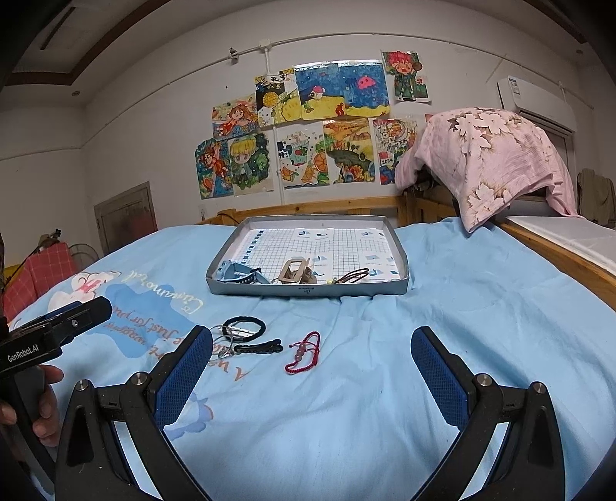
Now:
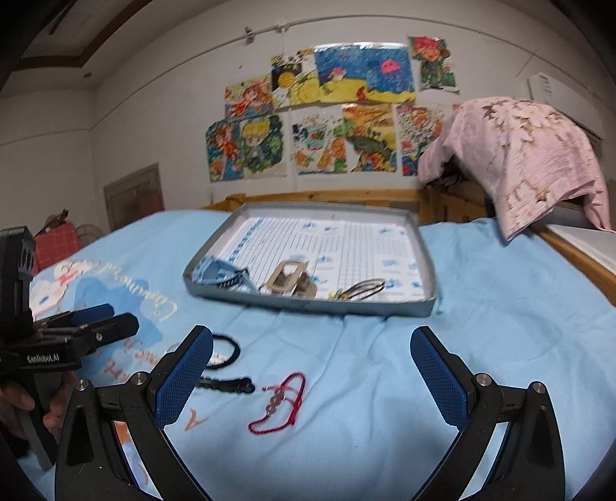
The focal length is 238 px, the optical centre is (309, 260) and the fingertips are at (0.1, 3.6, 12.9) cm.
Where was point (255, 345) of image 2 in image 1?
[277, 321]
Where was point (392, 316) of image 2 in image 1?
[377, 295]
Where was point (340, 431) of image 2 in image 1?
[349, 361]
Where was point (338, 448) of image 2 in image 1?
[348, 372]
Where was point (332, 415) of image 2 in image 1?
[341, 353]
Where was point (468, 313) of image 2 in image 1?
[434, 286]
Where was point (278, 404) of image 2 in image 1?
[303, 354]
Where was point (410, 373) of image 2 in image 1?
[394, 325]
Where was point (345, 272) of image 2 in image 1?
[337, 266]
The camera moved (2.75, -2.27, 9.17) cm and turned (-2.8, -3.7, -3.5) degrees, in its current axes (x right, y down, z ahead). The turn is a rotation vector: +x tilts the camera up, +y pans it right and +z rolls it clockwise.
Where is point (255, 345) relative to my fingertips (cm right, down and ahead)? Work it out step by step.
Same point in image 1: (277, 321)
Lens distortion: too large to triangulate
Depth: about 23.3 cm
Right of the camera: about -5.6 cm
Down from the camera: about 8.9 cm
From the fingertips = (right, down, depth) - fingertips = (-5.6, 8.9, 23.3) - (0.1, 3.6, 12.9) = (-5.7, 5.3, 10.4) cm
Would closing now pinch that exact spot? no
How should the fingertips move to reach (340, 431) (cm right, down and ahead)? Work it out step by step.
Same point in image 1: (349, 361)
Lens distortion: too large to triangulate
Depth: about 13.0 cm
Right of the camera: about 2.1 cm
Down from the camera: about 11.6 cm
From the fingertips = (right, down, depth) - fingertips = (2.1, 11.6, 13.0) - (0.1, 3.6, 12.9) = (2.0, 8.0, 0.1) cm
Would closing now pinch that exact spot? no
